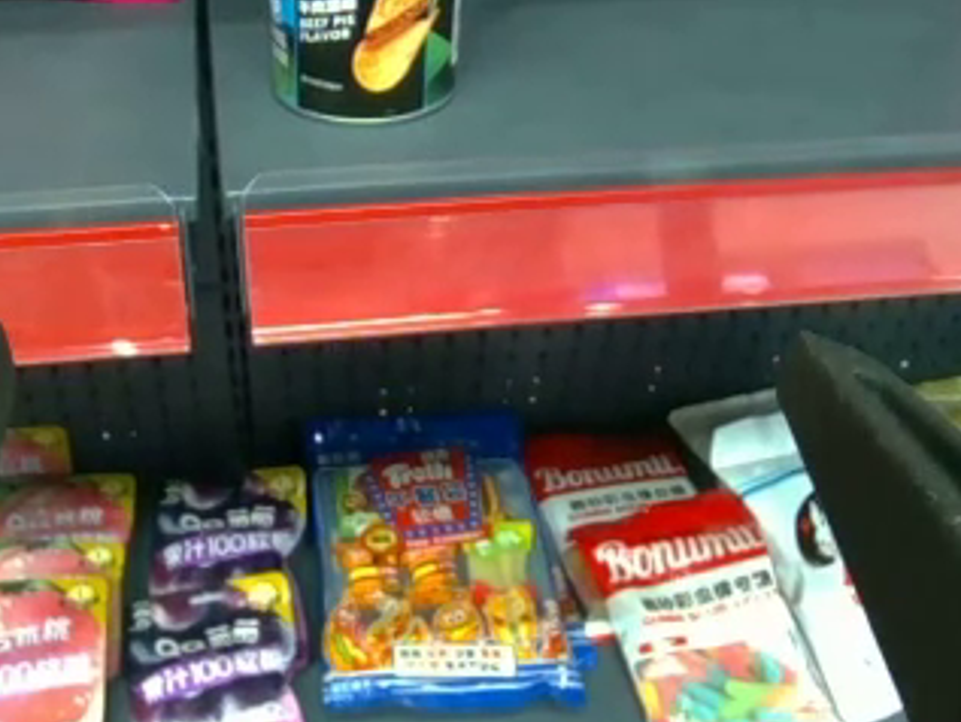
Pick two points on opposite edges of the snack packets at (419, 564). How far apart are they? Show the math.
Real size ≈ 15.1 cm
Edges: (322, 570), (543, 558)
Size in the image = √((543 - 322)² + (570 - 558)²) = 221 px
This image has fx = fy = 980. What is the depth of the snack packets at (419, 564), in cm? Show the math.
Depth = focal length × real size / size in the image = 980 × 15.1 / 221 = 67.0 cm
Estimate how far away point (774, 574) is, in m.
0.647
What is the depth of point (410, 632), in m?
0.624
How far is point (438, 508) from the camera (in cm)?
69.2
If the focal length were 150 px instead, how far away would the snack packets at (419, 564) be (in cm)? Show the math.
Depth = focal length × real size / size in the image = 150 × 15.1 / 221 = 10.2 cm
